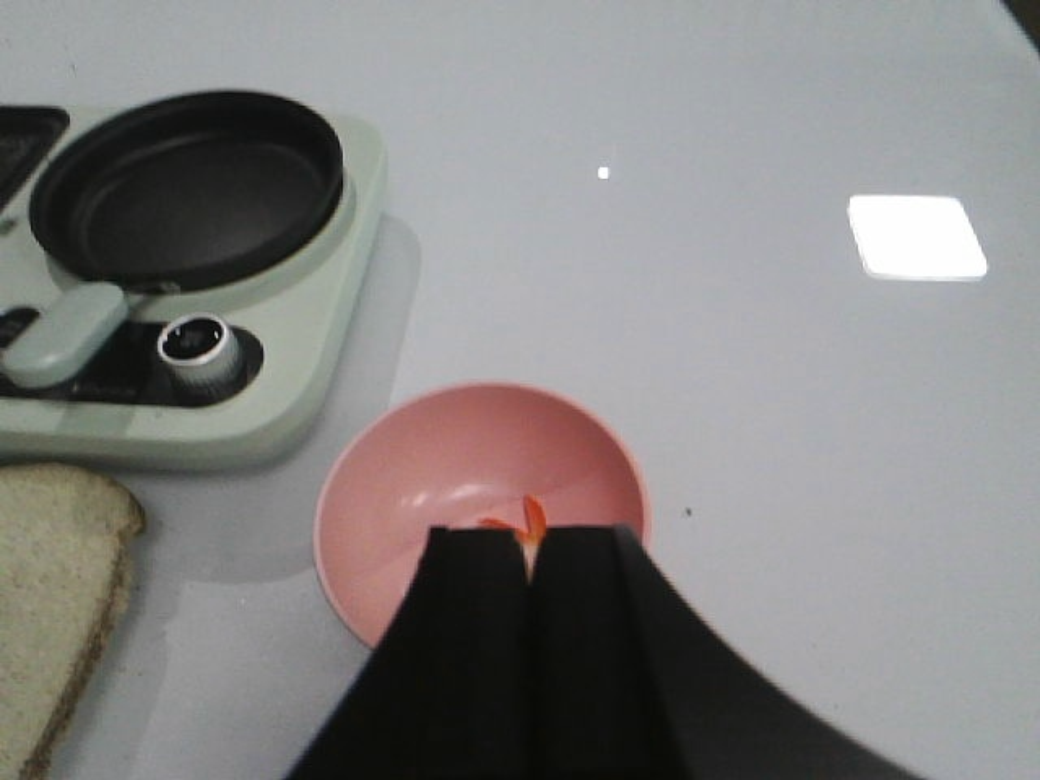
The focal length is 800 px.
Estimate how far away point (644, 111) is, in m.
0.608
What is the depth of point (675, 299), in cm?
48.0
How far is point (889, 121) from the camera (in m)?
0.589
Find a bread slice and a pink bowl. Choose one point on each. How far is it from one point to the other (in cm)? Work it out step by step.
Bread slice: pixel (70, 520), depth ≈ 35.6 cm
Pink bowl: pixel (452, 459), depth ≈ 38.0 cm
Difference in the image plane ≈ 16.8 cm
Depth difference = 38.0 − 35.6 = 2.4 cm
Total distance = √(difference in the image plane² + depth difference²) = √(16.8² + 2.4²) = 17.0 cm
